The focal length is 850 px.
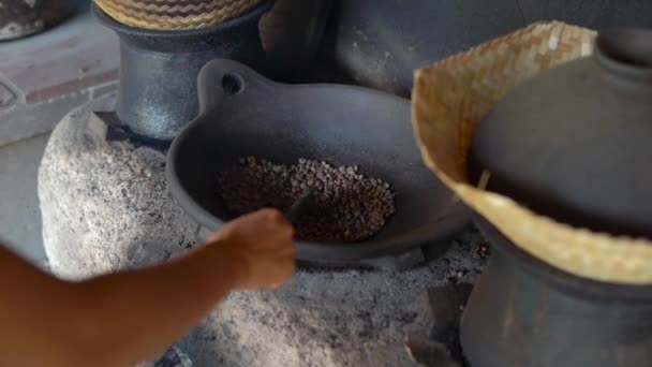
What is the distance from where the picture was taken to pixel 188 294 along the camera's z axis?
2.37 ft

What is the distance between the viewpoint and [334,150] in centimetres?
126

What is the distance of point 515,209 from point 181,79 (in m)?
0.84

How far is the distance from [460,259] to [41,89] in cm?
109

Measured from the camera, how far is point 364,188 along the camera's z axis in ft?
3.93

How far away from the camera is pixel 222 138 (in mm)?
1195

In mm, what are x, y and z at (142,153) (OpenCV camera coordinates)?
(-294, -47, 1354)

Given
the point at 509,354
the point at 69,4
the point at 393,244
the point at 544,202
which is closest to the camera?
the point at 544,202

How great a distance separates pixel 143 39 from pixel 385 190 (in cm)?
45

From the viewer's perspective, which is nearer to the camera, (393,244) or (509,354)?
(509,354)

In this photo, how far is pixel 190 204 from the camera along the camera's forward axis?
1.02m

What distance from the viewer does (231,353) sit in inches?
42.7

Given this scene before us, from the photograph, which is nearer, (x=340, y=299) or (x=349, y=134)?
(x=340, y=299)

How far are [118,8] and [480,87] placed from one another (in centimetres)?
66

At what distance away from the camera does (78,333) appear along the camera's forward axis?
0.65 meters

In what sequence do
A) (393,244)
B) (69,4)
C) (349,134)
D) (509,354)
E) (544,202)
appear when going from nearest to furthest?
(544,202)
(509,354)
(393,244)
(349,134)
(69,4)

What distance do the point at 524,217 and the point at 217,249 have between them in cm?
29

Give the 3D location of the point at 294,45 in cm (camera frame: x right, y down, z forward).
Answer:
(-6, -26, 163)

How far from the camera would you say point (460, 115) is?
81cm

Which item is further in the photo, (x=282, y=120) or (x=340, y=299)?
(x=282, y=120)

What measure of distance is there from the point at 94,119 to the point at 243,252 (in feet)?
2.35

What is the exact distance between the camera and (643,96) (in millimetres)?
666

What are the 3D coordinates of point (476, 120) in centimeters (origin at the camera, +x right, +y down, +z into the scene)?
(15, -6, 83)
